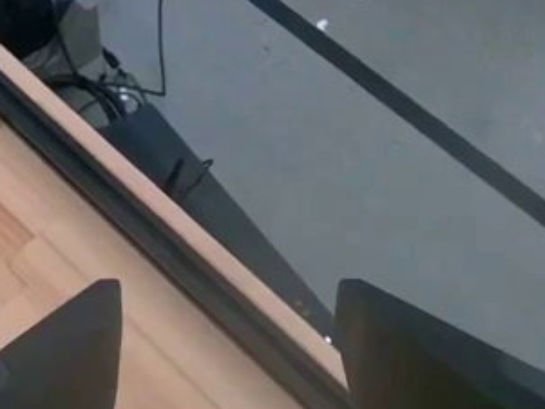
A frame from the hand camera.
- viewer distance to the surface at 241,142: 1.44 m
- the surface at 343,104 depth estimate: 1.57 m
- the surface at 229,165 distance to camera: 1.41 m
- the surface at 174,326 z distance from camera: 0.35 m
- the surface at 212,29 camera range: 1.57 m
- sensor-to-surface at 80,89 distance: 1.33 m
- the surface at 241,142 distance from the surface at 343,104: 0.31 m
